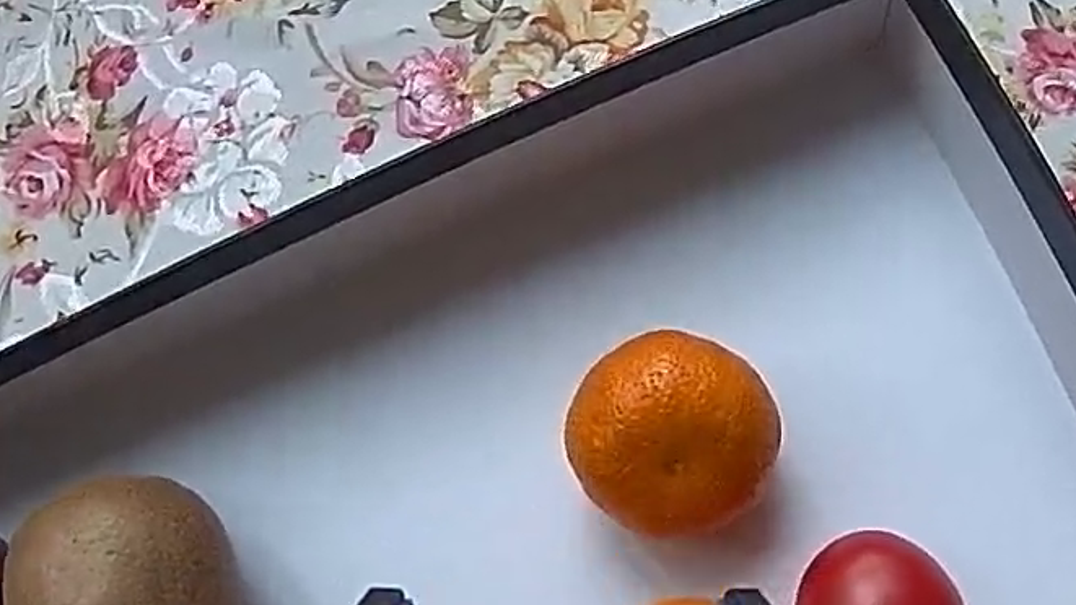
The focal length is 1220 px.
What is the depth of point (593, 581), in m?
0.252
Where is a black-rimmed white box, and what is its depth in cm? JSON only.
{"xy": [813, 184], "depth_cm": 26.9}
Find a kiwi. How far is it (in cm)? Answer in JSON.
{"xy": [126, 573], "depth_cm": 22.2}
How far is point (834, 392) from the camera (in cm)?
25.7
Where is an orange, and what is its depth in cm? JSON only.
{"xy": [668, 425], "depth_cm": 22.6}
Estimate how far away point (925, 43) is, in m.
0.248
